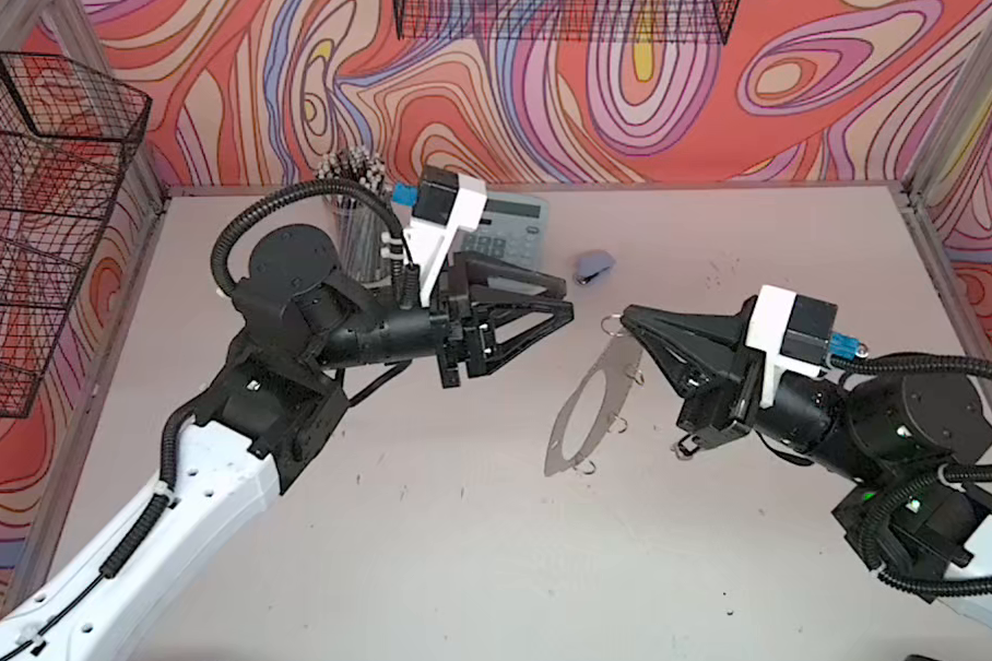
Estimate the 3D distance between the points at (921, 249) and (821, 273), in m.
0.19
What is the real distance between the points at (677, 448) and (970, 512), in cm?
43.4
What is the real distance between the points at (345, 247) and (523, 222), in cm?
26.0
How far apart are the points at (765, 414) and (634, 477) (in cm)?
42.1
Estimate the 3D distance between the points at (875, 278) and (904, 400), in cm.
72.1
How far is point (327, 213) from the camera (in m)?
1.03
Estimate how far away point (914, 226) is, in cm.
123.7
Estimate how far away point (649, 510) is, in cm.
91.6
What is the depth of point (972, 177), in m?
1.16
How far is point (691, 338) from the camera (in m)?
0.55
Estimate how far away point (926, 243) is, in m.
1.24
